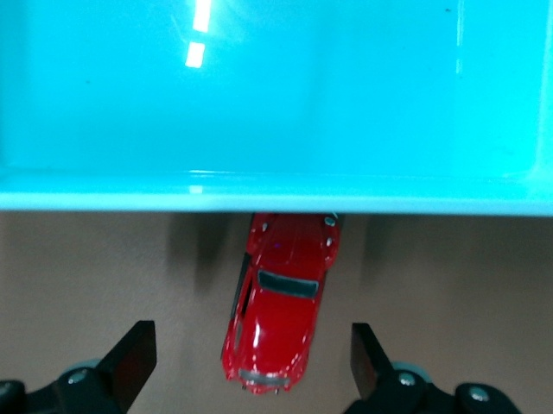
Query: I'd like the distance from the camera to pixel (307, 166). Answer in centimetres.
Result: 17.3 centimetres or so.
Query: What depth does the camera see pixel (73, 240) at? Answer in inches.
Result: I'd say 6.9 inches.
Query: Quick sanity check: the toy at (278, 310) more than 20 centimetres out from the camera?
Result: nope
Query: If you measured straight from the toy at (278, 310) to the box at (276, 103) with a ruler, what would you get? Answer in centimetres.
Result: I'd say 10.1 centimetres.
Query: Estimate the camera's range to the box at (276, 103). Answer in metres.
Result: 0.171 metres from the camera.
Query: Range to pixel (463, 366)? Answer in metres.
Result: Maybe 0.185 metres.
